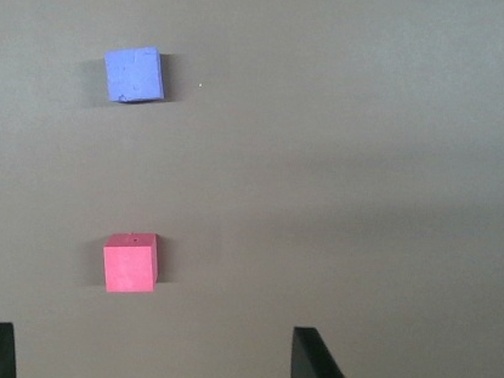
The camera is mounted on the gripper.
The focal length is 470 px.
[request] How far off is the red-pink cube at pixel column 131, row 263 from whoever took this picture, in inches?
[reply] 23.3 inches
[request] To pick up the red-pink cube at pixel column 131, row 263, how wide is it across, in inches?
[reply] 2.7 inches
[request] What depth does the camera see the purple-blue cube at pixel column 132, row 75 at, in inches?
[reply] 21.9 inches
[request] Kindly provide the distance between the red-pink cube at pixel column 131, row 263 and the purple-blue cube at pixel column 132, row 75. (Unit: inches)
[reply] 9.1 inches
